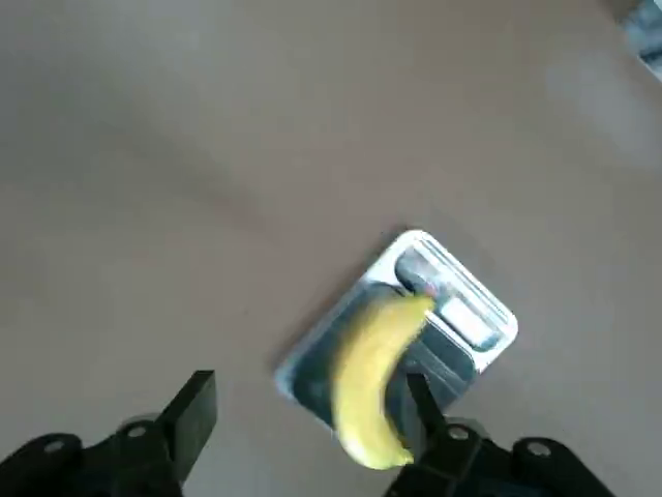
In this image, the depth of the spot at (382, 413) is roughly 351 millimetres.
The actual distance between the spot at (599, 465) and the spot at (382, 413) is close to 291 millimetres.
Along the camera's viewing axis, the spot at (599, 465) is 448 millimetres out.
Looking at the spot at (201, 458) and the spot at (171, 418), the camera sits closer to the spot at (171, 418).
